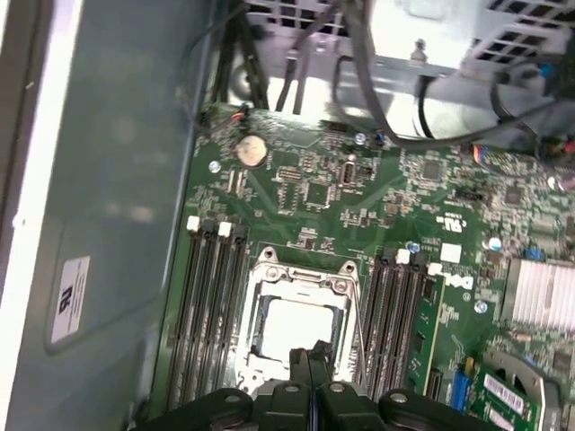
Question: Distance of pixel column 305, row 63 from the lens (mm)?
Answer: Estimated at 262 mm.

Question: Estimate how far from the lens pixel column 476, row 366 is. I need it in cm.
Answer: That's 22.6 cm.

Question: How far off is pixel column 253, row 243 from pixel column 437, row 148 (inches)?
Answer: 5.7 in or so.

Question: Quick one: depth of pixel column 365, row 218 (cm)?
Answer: Approximately 24.5 cm.

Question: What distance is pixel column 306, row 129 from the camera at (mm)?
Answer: 247 mm.

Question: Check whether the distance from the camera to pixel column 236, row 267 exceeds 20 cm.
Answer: Yes

